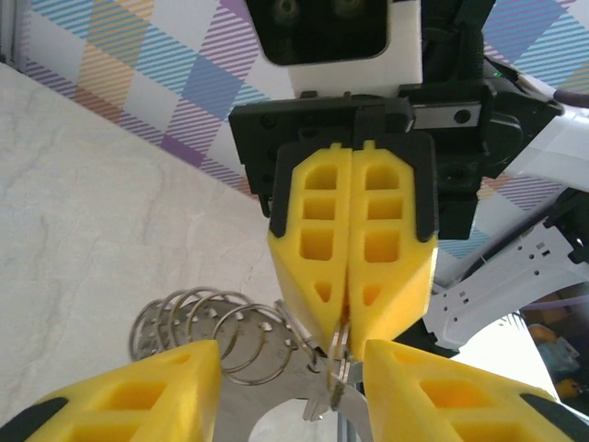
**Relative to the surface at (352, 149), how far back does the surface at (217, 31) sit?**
approximately 0.46 metres

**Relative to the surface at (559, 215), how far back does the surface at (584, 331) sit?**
approximately 1.83 metres

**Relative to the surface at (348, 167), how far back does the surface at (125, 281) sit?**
approximately 0.34 metres

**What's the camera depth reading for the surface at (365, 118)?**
approximately 0.13 metres

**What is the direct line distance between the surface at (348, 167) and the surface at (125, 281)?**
approximately 0.42 metres

